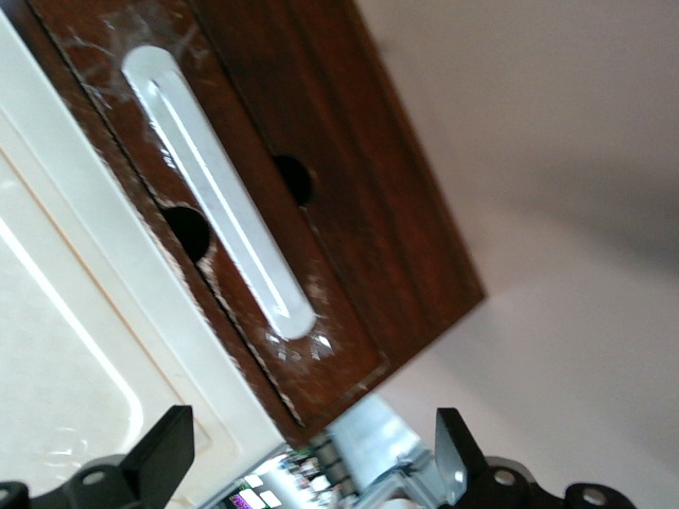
The depth of the long white bar handle is 9.8 in.
Lengthwise, the long white bar handle comes in at around 8.2 in.
To grasp the long white bar handle, the gripper must open about 1.2 in.
